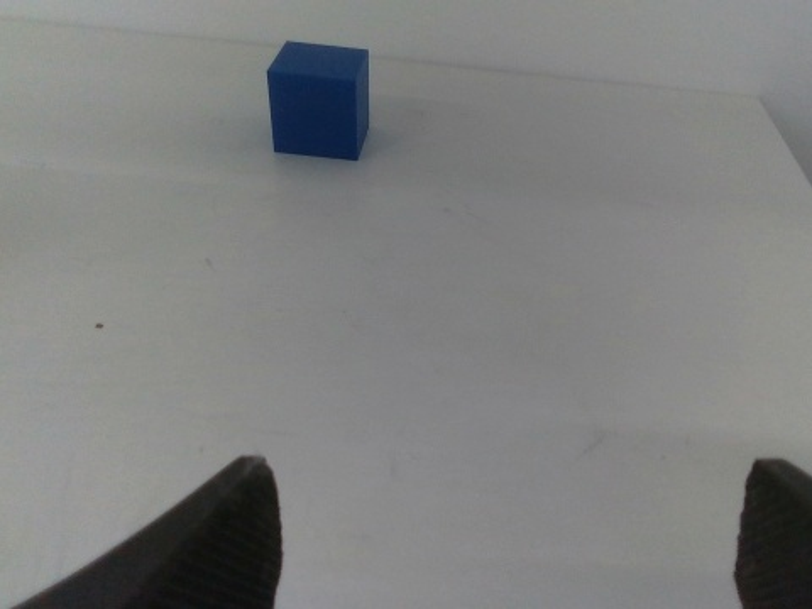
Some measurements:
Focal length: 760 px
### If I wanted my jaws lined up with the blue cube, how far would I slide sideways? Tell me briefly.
Looks like 3.8in left.

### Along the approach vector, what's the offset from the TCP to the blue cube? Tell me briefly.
The blue cube: 14.1in.

